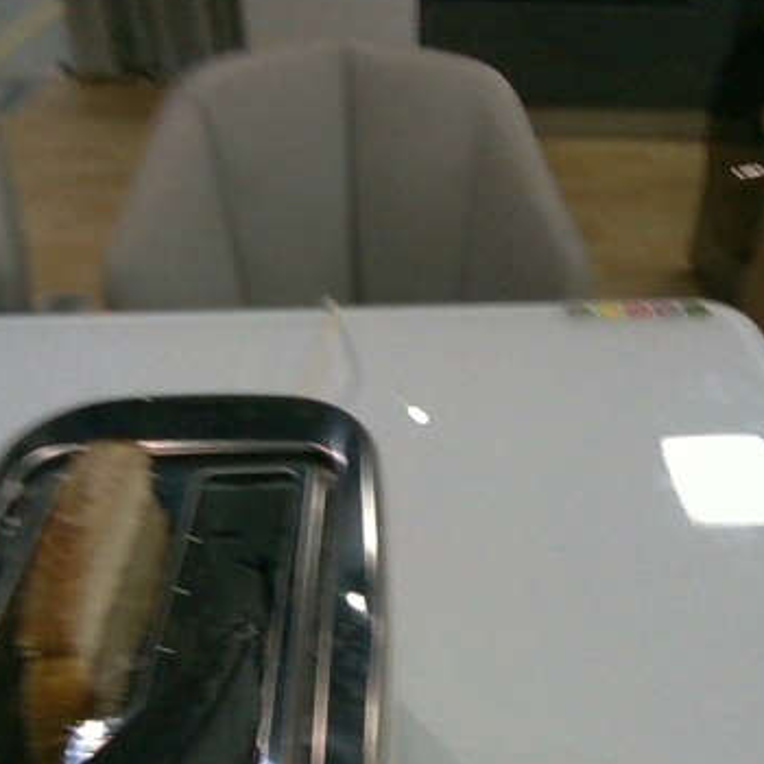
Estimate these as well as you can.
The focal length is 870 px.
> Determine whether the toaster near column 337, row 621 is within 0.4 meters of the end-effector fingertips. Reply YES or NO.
YES
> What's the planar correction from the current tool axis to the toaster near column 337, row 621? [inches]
left: 2.1 inches and down: 4.8 inches
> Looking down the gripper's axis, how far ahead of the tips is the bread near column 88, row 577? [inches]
roughly 4.8 inches
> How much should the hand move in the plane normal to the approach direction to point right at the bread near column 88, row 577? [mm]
left: 124 millimeters and down: 95 millimeters
